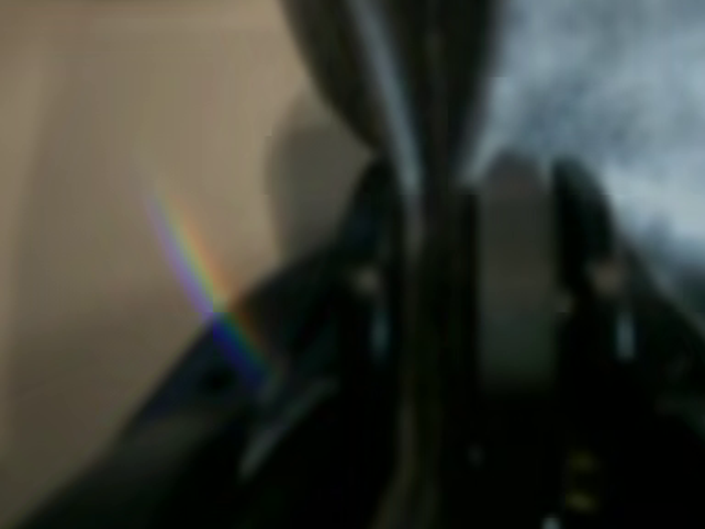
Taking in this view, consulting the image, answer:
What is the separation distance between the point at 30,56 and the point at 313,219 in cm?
6.8

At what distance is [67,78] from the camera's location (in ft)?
0.701

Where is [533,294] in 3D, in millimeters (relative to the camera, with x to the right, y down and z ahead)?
(18, 3, 96)

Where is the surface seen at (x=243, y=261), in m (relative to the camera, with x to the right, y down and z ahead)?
(-0.021, 0.000, 0.201)

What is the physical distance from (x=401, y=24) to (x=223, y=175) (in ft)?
0.306

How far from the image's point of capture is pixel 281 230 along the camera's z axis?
0.203 meters

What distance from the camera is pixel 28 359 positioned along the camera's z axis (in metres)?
0.197

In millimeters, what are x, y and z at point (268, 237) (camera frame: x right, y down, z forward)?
(-16, -5, 202)

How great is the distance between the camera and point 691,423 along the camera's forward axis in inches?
3.00

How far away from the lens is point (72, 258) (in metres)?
0.203

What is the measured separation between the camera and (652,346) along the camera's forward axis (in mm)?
88

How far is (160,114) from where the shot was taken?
8.32 inches

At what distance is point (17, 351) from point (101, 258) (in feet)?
0.077

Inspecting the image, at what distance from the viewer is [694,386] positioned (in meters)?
0.082

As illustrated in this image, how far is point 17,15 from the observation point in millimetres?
217
